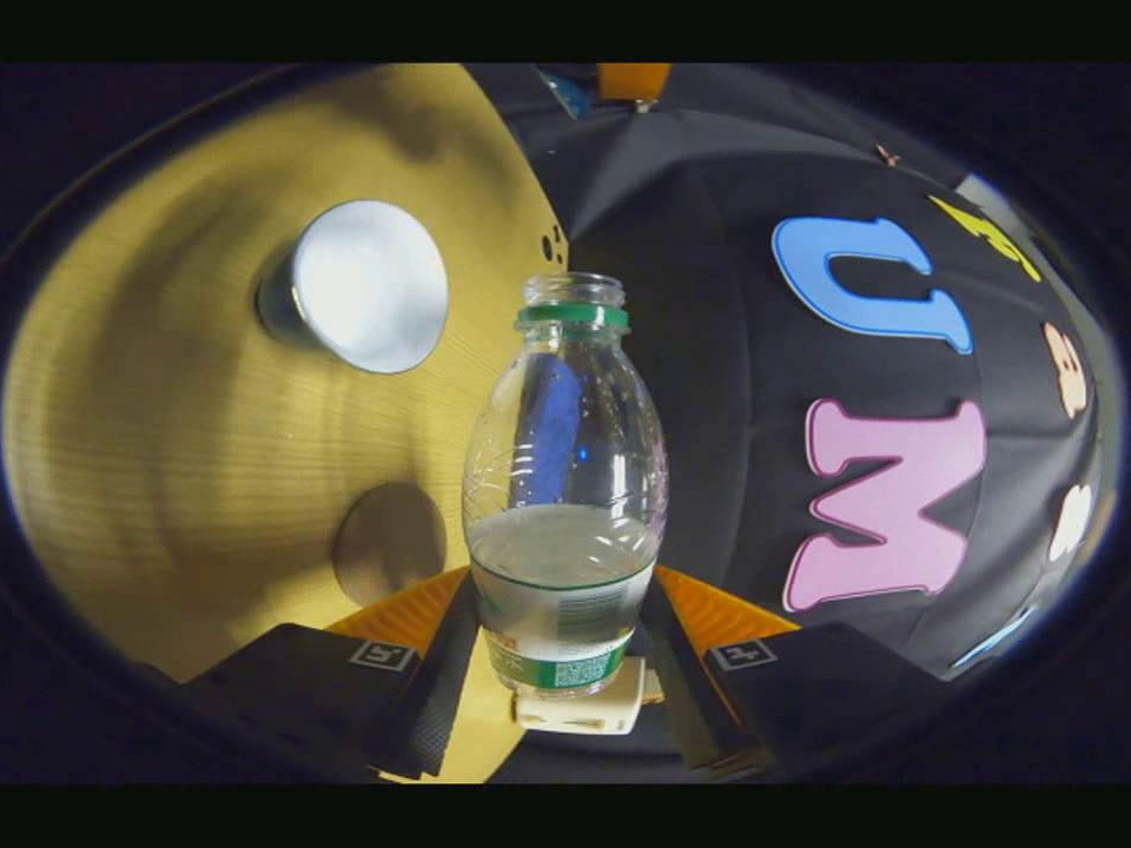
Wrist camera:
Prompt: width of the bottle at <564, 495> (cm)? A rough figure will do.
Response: 6

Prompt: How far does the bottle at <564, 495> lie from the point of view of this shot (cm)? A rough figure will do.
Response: 10

